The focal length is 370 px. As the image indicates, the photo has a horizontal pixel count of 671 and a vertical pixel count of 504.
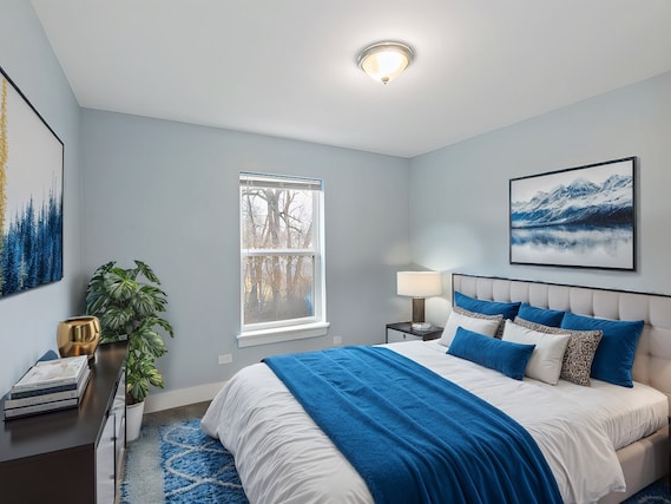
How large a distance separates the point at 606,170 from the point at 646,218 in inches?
17.3

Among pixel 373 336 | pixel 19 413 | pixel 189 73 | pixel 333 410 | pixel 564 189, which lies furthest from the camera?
pixel 373 336

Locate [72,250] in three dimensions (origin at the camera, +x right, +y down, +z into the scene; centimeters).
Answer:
(-190, -1, 265)

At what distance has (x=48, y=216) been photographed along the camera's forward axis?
194 cm

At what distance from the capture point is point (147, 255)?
322cm

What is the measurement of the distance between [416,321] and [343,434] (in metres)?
2.65

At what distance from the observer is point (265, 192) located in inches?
153

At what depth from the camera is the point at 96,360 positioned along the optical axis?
81.2 inches

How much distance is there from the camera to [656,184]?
2.49 meters

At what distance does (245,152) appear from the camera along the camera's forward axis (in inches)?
143

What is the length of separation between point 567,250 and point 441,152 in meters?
1.79

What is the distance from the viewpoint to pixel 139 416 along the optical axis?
9.23 ft

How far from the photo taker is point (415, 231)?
4.62 m

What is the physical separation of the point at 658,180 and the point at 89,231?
166 inches

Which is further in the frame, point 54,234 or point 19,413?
point 54,234

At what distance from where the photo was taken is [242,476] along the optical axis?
76.3 inches

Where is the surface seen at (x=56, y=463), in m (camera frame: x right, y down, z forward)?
(-0.86, 0.65, 1.13)

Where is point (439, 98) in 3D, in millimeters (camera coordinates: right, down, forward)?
(793, -1171, 2831)

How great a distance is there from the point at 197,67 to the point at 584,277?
125 inches

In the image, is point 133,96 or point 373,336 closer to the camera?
point 133,96

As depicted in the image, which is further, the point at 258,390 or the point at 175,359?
the point at 175,359

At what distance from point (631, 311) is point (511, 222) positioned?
1.18m

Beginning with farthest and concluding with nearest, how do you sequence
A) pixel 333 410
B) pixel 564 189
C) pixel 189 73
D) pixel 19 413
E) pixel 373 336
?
pixel 373 336
pixel 564 189
pixel 189 73
pixel 333 410
pixel 19 413
